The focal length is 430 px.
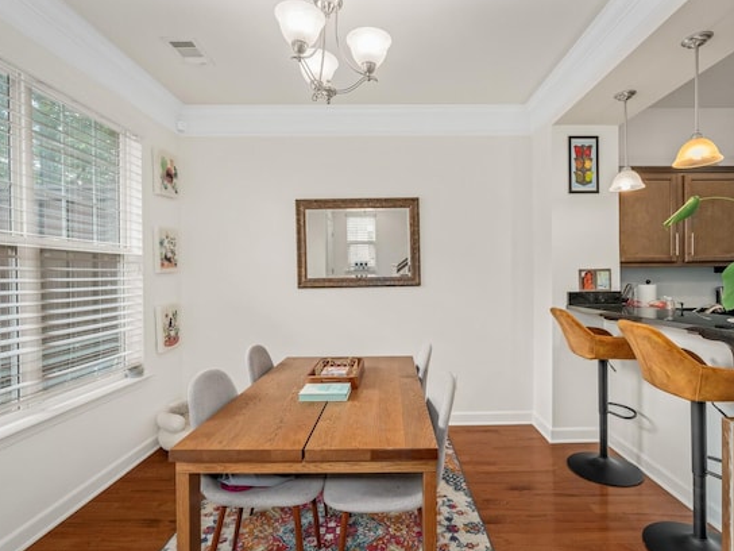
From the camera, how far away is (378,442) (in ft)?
4.96

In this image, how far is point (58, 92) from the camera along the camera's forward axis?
7.84 feet

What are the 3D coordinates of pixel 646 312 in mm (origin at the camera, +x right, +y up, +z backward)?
(1677, -223, -2493)

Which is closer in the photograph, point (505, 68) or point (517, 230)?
point (505, 68)

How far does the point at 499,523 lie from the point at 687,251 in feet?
9.40

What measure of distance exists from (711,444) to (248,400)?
2.30 metres

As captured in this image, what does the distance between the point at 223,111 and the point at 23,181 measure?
1.68 meters

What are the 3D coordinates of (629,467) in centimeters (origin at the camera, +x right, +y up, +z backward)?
(165, -121, -260)

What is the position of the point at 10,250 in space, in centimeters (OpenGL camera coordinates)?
(-166, 11, -211)

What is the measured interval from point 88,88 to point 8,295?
1.30m

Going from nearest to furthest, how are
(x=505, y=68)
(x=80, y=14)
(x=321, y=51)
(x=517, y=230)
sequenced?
(x=321, y=51) < (x=80, y=14) < (x=505, y=68) < (x=517, y=230)

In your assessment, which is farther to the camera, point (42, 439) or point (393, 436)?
point (42, 439)

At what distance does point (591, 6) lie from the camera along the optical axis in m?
2.16

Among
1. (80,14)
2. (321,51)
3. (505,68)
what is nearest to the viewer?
(321,51)

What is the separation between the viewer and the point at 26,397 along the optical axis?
85.7 inches

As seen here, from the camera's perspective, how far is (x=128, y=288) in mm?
3026

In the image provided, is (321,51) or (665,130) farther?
(665,130)

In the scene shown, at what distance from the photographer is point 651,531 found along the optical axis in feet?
6.55

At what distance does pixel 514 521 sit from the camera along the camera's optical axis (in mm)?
2150

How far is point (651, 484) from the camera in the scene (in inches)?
96.7

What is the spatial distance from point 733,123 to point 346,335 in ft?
12.8

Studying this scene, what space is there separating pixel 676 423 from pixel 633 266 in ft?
5.59

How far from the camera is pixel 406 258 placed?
11.6 ft
